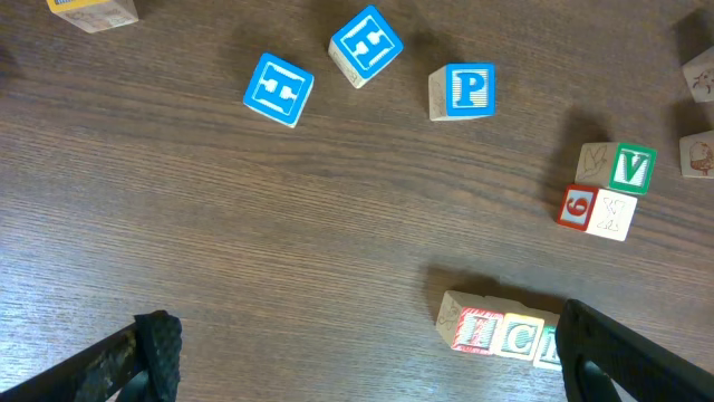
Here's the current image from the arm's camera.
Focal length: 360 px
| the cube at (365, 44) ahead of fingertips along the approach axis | 14.9 cm |
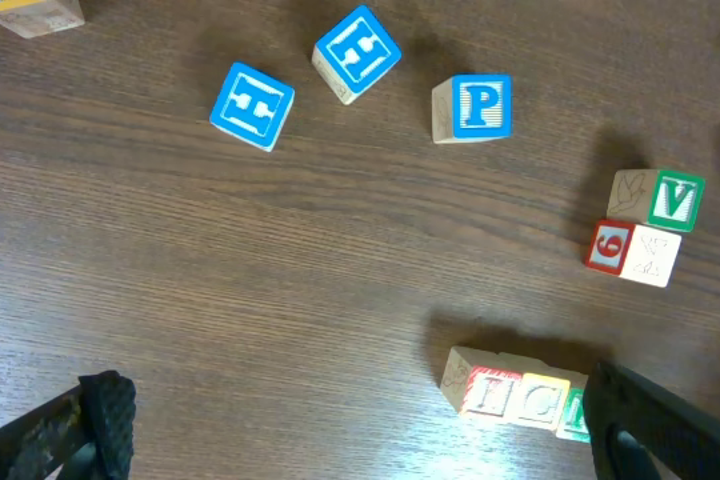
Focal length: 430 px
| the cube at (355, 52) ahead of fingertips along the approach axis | 14.8 cm |
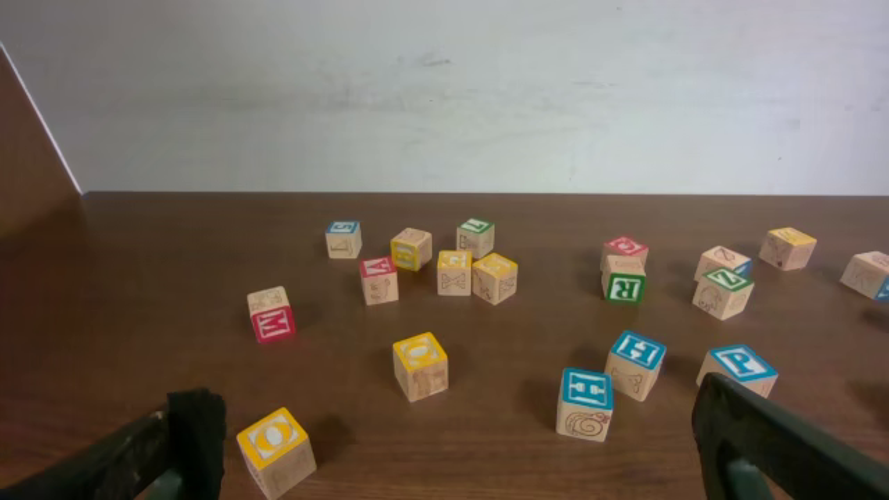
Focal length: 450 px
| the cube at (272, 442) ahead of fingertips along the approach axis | 10.8 cm |
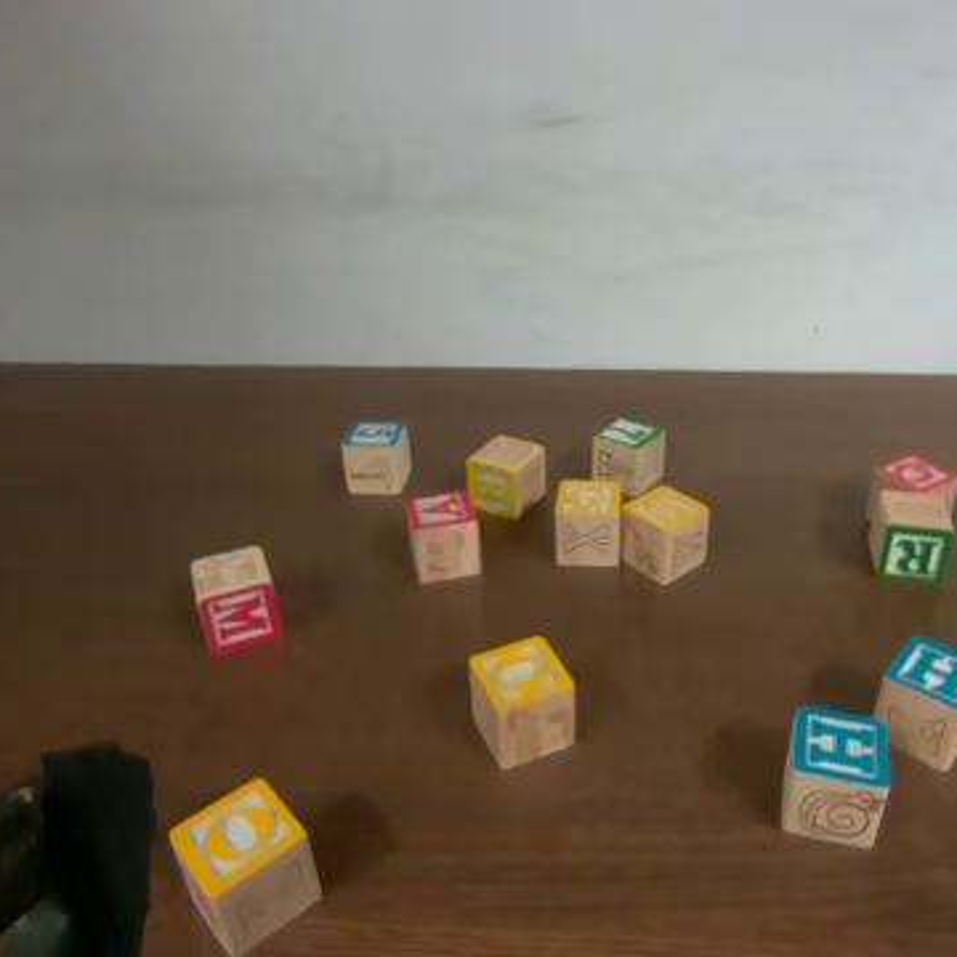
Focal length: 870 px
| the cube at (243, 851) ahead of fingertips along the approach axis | 10.6 cm |
